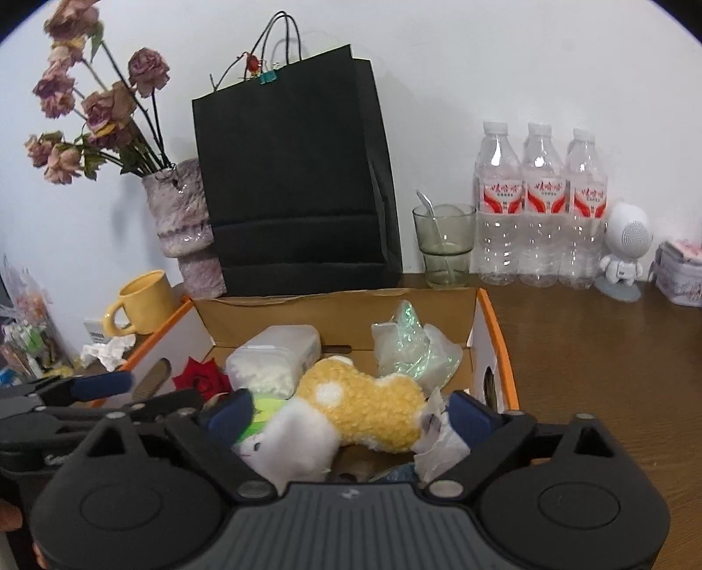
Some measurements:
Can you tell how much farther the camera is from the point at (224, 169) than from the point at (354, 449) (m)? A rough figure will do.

0.16 meters

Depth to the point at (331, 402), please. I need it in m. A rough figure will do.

0.22 meters

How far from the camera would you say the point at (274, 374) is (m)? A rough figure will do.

0.27 meters

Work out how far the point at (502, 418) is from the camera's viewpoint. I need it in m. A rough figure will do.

0.09 meters

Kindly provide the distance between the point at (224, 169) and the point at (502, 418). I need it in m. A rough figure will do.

0.43 meters

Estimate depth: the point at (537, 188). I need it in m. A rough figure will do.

0.34 meters

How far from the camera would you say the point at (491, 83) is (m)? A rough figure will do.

0.32 meters

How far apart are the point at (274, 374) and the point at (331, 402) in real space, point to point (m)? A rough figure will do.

0.08 meters

